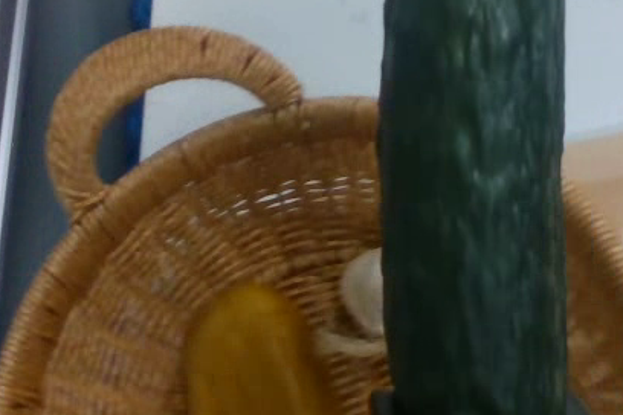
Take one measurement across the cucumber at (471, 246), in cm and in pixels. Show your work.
Physical size: about 3.0 cm
Opposite edges: (384, 247), (564, 246)
Size in the image = sqrt((564 - 384)^2 + (247 - 246)^2) = 180 px
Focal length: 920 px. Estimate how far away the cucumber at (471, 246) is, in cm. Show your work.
Depth = focal length * physical size / size in the image = 920 * 3.0 / 180 = 15.3 cm
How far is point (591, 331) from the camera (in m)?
0.351
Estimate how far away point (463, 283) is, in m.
0.145
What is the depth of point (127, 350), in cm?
41.1
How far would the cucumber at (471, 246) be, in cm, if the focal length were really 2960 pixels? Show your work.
Depth = focal length * physical size / size in the image = 2960 * 3.0 / 180 = 49.3 cm
